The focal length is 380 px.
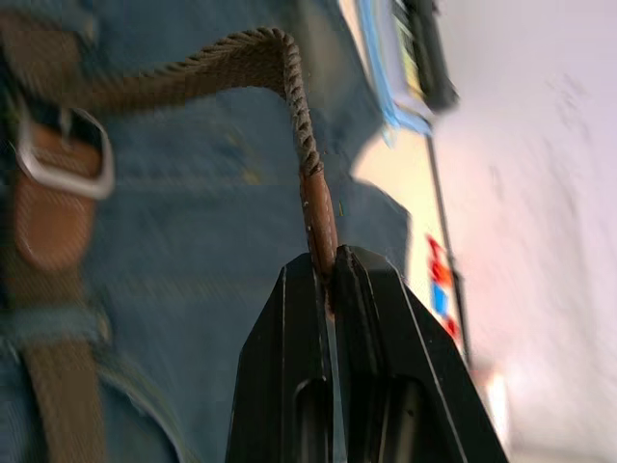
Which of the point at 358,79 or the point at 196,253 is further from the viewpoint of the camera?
the point at 358,79

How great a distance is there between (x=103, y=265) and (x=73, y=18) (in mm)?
128

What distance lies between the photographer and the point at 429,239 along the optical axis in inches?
24.38

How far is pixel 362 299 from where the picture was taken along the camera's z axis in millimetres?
71

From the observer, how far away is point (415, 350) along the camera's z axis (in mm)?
61

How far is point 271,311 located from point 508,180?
0.666 meters

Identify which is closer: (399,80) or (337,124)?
(337,124)

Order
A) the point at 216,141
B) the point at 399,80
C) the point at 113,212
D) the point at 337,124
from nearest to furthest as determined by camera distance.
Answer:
the point at 113,212 → the point at 216,141 → the point at 337,124 → the point at 399,80

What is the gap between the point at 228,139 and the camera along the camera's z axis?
0.277 meters

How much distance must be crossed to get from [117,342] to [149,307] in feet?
0.083

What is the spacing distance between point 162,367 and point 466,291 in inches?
23.99

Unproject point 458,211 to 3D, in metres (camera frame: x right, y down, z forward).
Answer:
(0.272, -0.032, 0.684)

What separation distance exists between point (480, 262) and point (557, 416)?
0.925 feet

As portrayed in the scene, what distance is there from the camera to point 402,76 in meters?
0.546

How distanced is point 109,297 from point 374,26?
1.697 ft

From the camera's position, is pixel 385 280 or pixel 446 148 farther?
pixel 446 148

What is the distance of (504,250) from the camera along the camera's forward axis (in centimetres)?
64.8

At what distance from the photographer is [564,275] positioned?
1.975 ft

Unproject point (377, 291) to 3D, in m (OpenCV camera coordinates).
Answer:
(0.013, 0.012, 0.072)

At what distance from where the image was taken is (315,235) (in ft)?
0.289

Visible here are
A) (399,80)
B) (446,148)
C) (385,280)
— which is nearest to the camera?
(385,280)

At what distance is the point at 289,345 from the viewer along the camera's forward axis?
63 millimetres

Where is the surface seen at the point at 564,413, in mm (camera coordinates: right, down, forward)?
(428, 307, 623)
